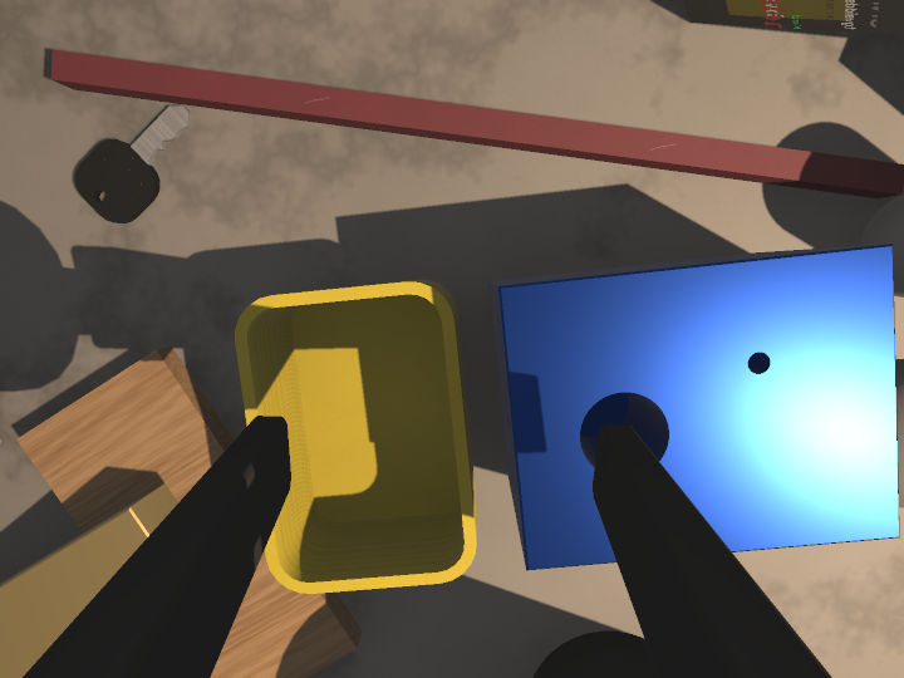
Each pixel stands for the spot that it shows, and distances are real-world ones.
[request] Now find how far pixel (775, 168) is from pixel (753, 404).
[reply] 7.9 cm
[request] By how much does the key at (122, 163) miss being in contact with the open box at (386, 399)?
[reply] 5.1 cm
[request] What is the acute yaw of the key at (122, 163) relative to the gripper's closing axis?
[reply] 44 deg
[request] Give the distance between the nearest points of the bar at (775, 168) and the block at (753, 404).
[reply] 2.0 cm
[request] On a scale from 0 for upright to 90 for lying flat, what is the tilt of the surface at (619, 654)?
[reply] 7 deg
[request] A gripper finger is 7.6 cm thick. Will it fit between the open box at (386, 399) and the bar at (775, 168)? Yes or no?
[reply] no
